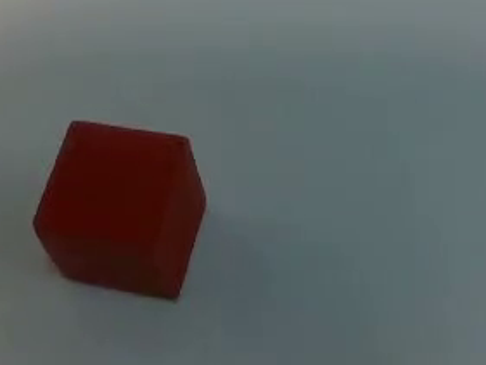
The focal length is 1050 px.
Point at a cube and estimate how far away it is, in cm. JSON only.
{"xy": [120, 210], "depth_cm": 39.3}
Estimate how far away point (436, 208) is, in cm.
42.5
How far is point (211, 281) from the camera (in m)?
0.426
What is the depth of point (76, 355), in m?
0.420
